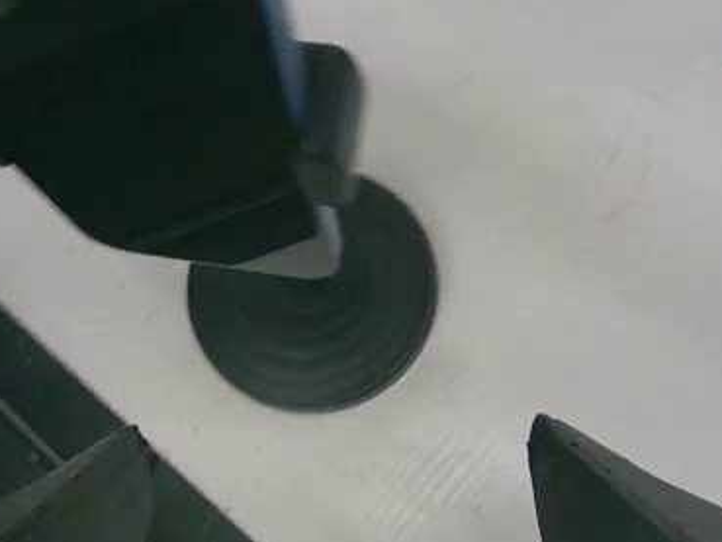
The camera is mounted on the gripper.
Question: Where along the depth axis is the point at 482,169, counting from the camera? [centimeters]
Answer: approximately 36.0 centimeters

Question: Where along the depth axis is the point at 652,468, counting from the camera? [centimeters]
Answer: approximately 30.3 centimeters

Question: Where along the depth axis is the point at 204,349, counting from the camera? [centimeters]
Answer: approximately 34.2 centimeters

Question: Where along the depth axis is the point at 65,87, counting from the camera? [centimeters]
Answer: approximately 13.7 centimeters

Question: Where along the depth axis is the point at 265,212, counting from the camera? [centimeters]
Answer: approximately 17.6 centimeters

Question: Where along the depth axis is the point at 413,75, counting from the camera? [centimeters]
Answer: approximately 38.3 centimeters

